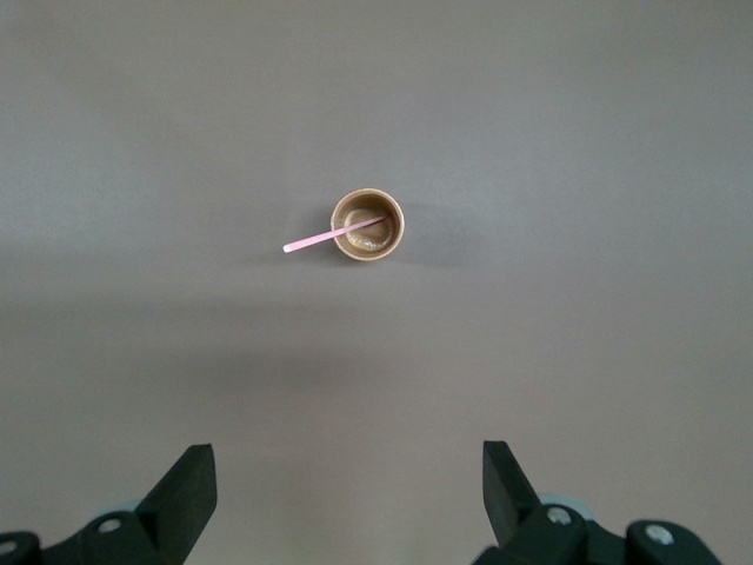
You point straight at the pink chopstick near (333,234) after moving 3.7 cm to the left and 7.4 cm up.
The along-axis distance from the fingertips to the pink chopstick near (333,234) works out to 35.6 cm.
